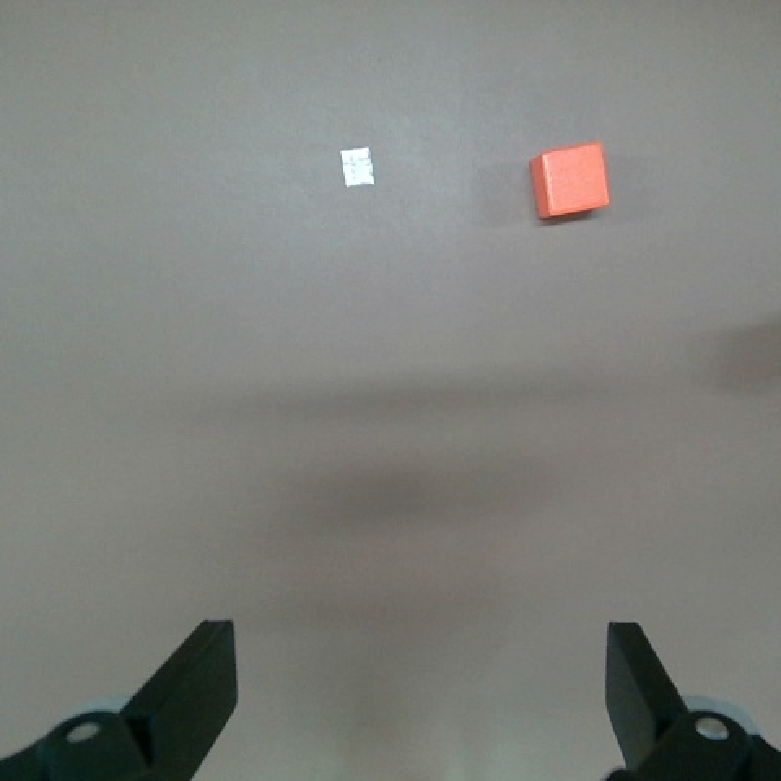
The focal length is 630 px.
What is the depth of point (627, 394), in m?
0.595
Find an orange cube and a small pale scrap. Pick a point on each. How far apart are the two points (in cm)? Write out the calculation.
Orange cube: pixel (571, 183), depth ≈ 50.3 cm
Small pale scrap: pixel (357, 163), depth ≈ 53.3 cm
Difference in the image plane ≈ 17.9 cm
Depth difference = 53.3 - 50.3 = 3.0 cm
Distance = √(difference in the image plane² + depth difference²) = √(17.9² + 3.0²) = 18.1 cm
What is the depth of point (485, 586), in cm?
62.7
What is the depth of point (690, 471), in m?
0.617
